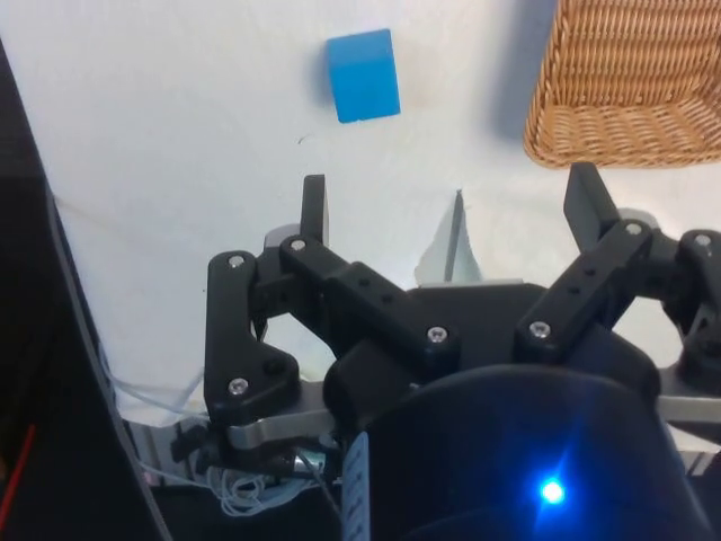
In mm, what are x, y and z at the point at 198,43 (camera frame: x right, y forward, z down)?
(-130, 548, -190)

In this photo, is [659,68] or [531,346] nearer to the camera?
[531,346]

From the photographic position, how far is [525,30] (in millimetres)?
549

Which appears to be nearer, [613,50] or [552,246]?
[613,50]

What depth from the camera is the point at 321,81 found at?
22.54 inches

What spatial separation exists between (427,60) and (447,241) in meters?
0.194

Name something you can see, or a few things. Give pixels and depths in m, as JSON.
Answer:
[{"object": "basket", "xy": [632, 79], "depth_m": 0.567}, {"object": "blue cube", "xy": [364, 74], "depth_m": 0.516}]

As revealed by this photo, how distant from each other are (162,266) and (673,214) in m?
0.513

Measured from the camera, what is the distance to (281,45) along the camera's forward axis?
55.1 cm

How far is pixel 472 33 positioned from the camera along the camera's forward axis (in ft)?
1.800

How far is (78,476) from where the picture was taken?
999 mm

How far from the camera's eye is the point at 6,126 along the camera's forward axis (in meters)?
1.039

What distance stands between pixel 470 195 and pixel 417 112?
104 millimetres

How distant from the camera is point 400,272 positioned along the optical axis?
715 millimetres

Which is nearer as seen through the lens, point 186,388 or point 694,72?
point 694,72

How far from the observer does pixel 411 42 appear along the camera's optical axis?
55.2 centimetres

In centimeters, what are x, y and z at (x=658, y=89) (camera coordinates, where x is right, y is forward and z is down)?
(24.6, 57.5, -16.1)

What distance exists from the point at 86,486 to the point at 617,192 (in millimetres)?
817
